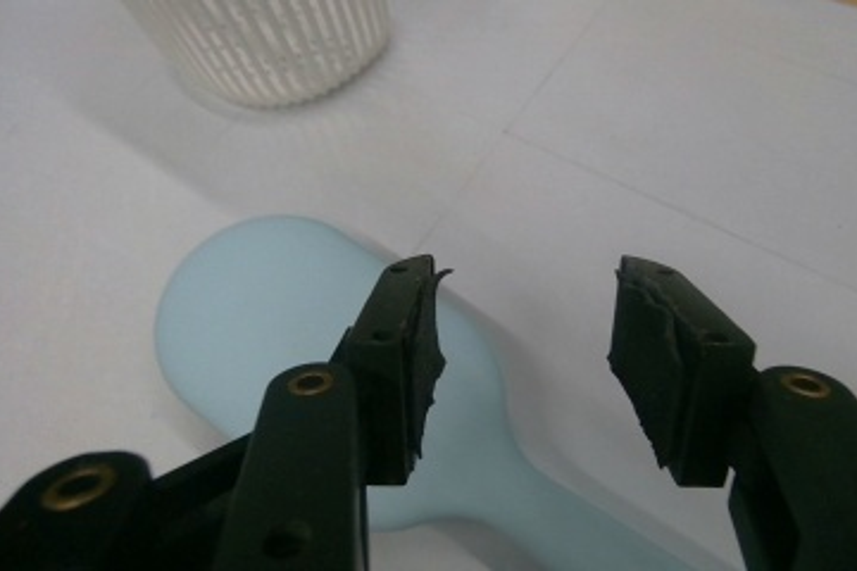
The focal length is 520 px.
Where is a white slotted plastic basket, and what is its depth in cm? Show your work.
Position in the image: (265, 53)
Endpoints: (165, 53), (377, 53)
Size in pixels = 377 - 165 = 212 px
Actual size ≈ 9.5 cm
Depth = focal length · actual size / size in pixels = 520 · 9.5 / 212 = 23.3 cm
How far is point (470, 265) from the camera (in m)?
0.208
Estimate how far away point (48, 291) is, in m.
0.216
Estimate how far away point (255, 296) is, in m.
0.157
